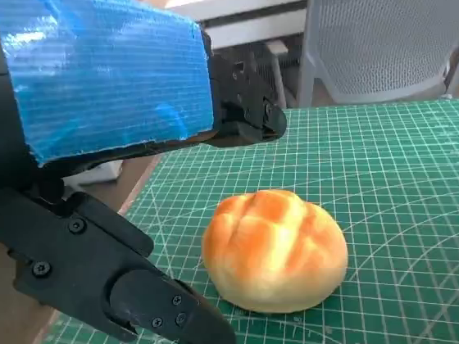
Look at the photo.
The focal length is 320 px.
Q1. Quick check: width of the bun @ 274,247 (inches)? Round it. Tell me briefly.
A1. From the image, the width of the bun @ 274,247 is estimated at 3 in.

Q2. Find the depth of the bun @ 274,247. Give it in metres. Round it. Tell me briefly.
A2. Along the camera's viewing axis, the bun @ 274,247 is 0.15 m out.

